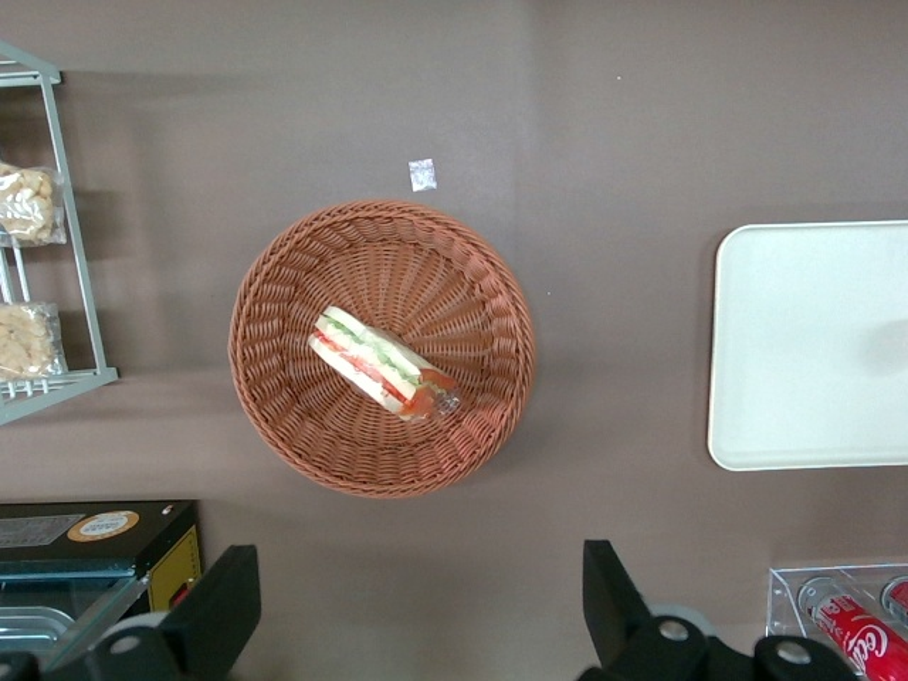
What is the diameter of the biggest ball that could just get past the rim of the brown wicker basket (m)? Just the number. 0.272
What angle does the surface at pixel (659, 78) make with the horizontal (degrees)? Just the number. 0
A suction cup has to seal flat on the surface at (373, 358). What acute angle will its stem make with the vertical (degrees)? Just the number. 41
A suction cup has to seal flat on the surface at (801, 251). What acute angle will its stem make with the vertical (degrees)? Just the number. 1
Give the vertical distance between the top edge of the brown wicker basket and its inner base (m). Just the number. 0.049
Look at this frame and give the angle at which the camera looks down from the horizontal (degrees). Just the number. 80
